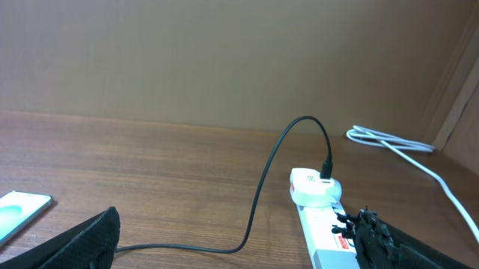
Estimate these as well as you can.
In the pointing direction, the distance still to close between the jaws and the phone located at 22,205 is 17.8 cm.
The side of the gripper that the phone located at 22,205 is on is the left.
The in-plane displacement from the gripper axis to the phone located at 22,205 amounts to 28.7 cm left and 14.9 cm down.
